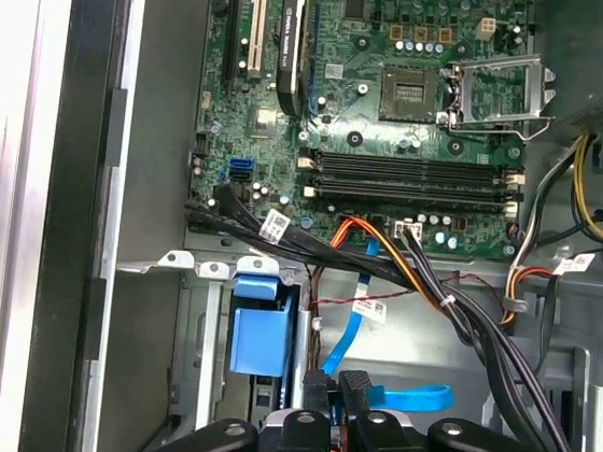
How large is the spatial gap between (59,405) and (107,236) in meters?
0.066

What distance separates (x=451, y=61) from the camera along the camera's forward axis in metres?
0.318

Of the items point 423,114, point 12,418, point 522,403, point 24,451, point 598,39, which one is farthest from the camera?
point 12,418

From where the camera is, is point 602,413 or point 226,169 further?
point 226,169

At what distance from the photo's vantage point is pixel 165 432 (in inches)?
12.31

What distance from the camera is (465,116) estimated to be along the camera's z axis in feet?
1.018

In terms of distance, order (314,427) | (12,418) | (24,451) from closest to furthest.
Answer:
(314,427)
(24,451)
(12,418)

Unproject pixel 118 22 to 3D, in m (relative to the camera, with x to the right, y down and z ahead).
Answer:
(-0.073, -0.082, 0.171)

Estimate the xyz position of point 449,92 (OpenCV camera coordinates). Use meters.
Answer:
(0.112, -0.101, 0.319)

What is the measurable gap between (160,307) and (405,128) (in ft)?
0.718

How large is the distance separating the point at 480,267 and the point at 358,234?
0.103 metres

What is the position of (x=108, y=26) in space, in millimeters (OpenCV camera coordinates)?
(-76, -79, 167)

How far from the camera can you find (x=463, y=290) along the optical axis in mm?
318

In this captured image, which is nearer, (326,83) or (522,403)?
(522,403)

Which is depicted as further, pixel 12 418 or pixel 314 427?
pixel 12 418

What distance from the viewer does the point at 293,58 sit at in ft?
0.840

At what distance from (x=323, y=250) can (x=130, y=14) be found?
0.495 feet

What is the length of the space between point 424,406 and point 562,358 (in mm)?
207

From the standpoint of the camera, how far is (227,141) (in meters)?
0.325

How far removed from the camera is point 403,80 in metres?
0.321

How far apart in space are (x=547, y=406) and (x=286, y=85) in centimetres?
22.5

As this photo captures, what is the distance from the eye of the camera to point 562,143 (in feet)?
1.047

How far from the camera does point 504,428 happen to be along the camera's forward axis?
0.265 m
